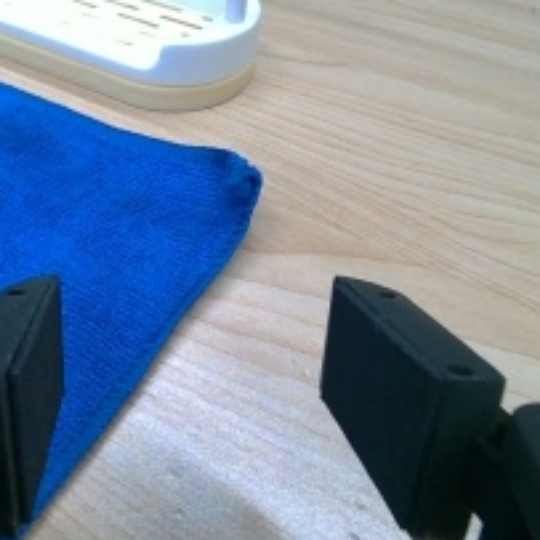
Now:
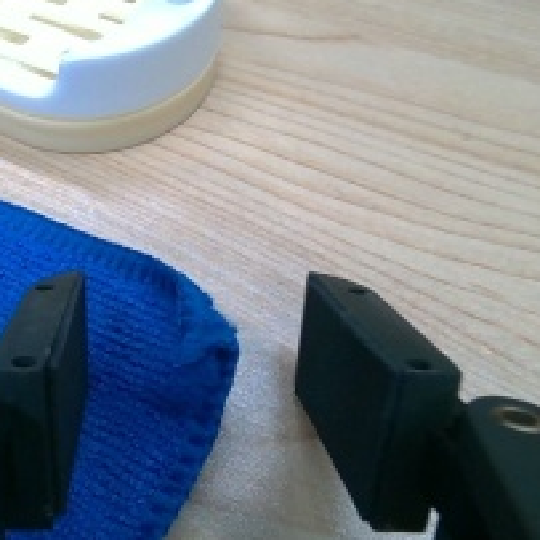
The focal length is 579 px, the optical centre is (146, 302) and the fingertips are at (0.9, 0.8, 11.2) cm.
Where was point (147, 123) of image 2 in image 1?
[210, 94]
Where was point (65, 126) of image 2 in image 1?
[158, 90]
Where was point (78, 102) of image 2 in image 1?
[169, 73]
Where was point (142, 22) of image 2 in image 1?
[211, 31]
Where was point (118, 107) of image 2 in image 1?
[193, 79]
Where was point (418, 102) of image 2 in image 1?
[380, 100]
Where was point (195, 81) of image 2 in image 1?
[241, 71]
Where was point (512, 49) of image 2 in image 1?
[443, 77]
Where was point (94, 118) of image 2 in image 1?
[178, 85]
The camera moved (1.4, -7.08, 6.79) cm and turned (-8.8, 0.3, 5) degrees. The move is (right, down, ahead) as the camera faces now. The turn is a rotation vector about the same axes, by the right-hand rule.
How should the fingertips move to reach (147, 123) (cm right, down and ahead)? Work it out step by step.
Same point in image 1: (210, 94)
Lens distortion: small
With the camera's turn undone = (210, 94) rotated by (8.8, -0.3, -5) degrees = (188, -18)
Parallax in y = -18 − 123 = -141 px
Pixels from centre = -18 − 302 = -320 px
Depth = (focal length × move down − pixels from centre × move ahead) / parallax = (579 × (-7.08) − (-320) × 6.79) / (-141) = (-4099.32 − (-2172.8)) / (-141) = -1926.52 / (-141) = 13.7 cm
Right of the camera = (x − centre x) × depth / focal length = (147 − 146) × 13.7 / 579 = 0.0 cm
Down from the camera = (y − centre y) × depth / focal length = (123 − 302) × 13.7 / 579 = -4.2 cm
Offset = (right, down, depth) − fingertips = (0.0, -4.2, 13.7) − (0.9, 0.8, 11.2) = (-0.9, -5.0, 2.5) cm
Is that point where the fingertips would close? no
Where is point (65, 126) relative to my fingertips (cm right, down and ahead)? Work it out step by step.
Same point in image 1: (158, 90)
Lens distortion: small
With the camera's turn undone = (158, 90) rotated by (8.8, -0.3, -5) degrees = (132, -18)
Parallax in y = -18 − 126 = -144 px
Pixels from centre = -18 − 302 = -320 px
Depth = (focal length × move down − pixels from centre × move ahead) / parallax = (579 × (-7.08) − (-320) × 6.79) / (-144) = (-4099.32 − (-2172.8)) / (-144) = -1926.52 / (-144) = 13.4 cm
Right of the camera = (x − centre x) × depth / focal length = (65 − 146) × 13.4 / 579 = -1.9 cm
Down from the camera = (y − centre y) × depth / focal length = (126 − 302) × 13.4 / 579 = -4.1 cm
Offset = (right, down, depth) − fingertips = (-1.9, -4.1, 13.4) − (0.9, 0.8, 11.2) = (-2.8, -4.9, 2.2) cm
Is that point where the fingertips would close? no
